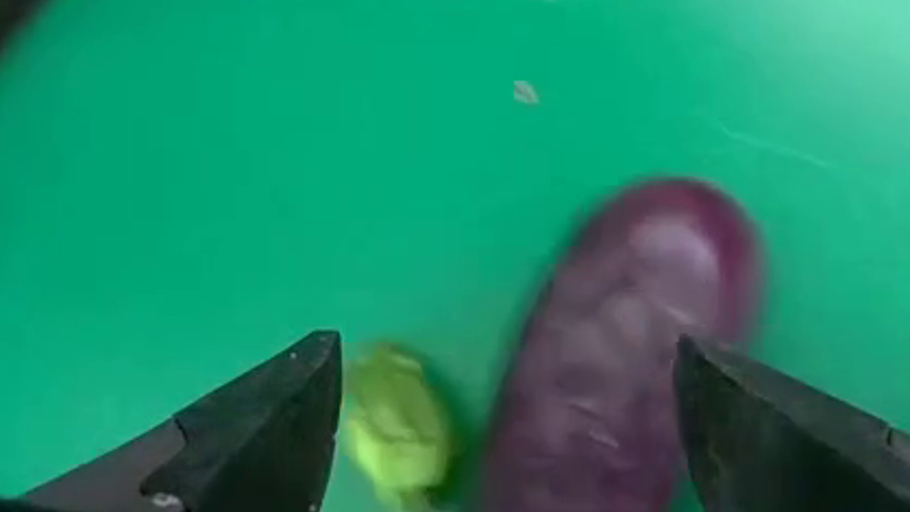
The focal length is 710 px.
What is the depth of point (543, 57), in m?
0.208
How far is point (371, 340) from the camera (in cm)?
18.7
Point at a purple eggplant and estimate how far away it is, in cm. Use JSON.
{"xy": [608, 406], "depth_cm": 12.8}
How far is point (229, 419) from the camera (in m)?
0.075
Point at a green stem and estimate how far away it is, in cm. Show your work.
Pixel: (397, 430)
Edge pixels: (361, 362), (432, 504)
Apparent size = sqrt((432 - 361)^2 + (504 - 362)^2) = 159 px
Real size ≈ 3.7 cm
Distance = focal length * real size / apparent size = 710 * 3.7 / 159 = 16.5 cm
